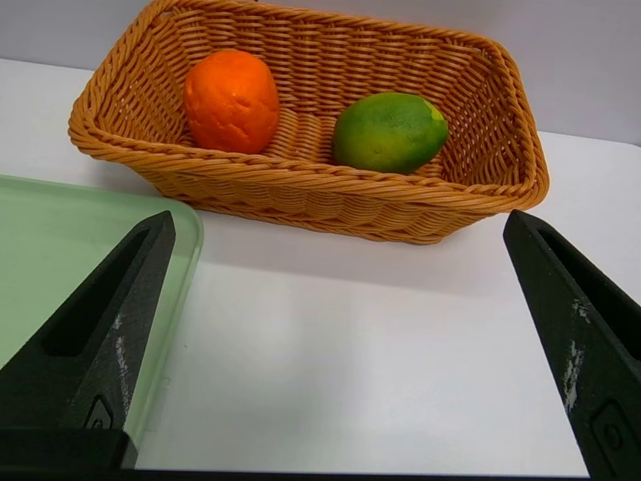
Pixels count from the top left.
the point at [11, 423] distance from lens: 6.0 centimetres
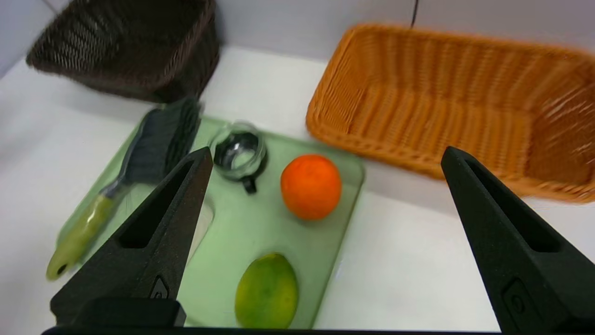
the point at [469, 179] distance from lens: 10.6 centimetres
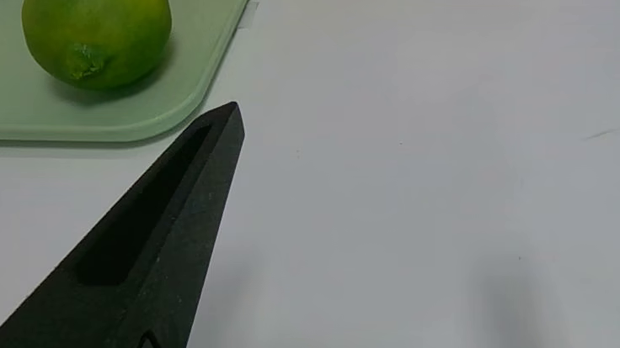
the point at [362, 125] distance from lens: 26.5 centimetres
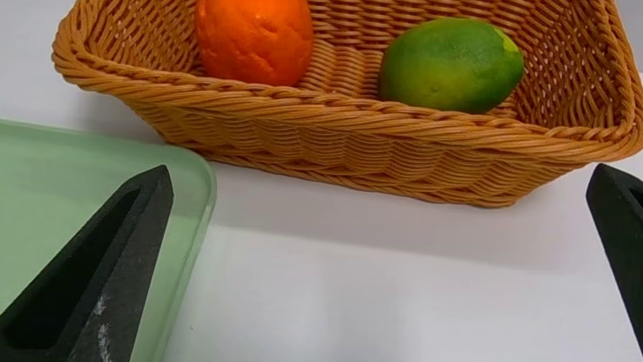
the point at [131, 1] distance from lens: 33.0 centimetres
